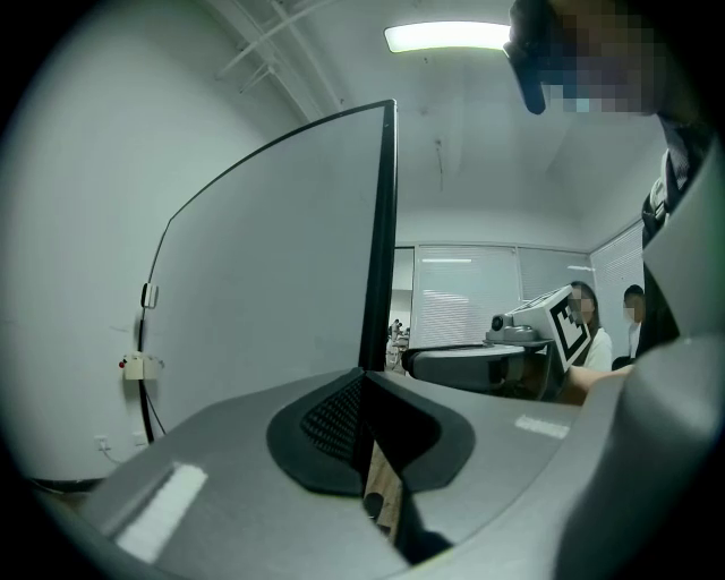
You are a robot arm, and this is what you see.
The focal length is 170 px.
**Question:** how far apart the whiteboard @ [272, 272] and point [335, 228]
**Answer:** 8.9 cm.

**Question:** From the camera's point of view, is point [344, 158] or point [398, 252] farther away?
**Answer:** Point [398, 252].

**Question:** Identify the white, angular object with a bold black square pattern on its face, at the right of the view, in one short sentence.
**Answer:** It is a white block carrying a printed black-and-white marker.

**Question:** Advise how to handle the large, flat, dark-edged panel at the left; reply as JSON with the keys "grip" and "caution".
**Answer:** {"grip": "hold it by its edges with both hands or two arms", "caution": "keep it upright and avoid pressing on or scratching its flat face"}

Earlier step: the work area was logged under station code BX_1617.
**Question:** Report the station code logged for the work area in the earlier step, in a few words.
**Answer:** BX_1617

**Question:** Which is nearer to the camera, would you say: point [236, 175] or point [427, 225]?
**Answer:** Point [236, 175].

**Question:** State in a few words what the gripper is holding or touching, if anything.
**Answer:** Nothing clearly visible

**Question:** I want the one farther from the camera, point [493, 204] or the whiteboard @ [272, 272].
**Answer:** Point [493, 204].

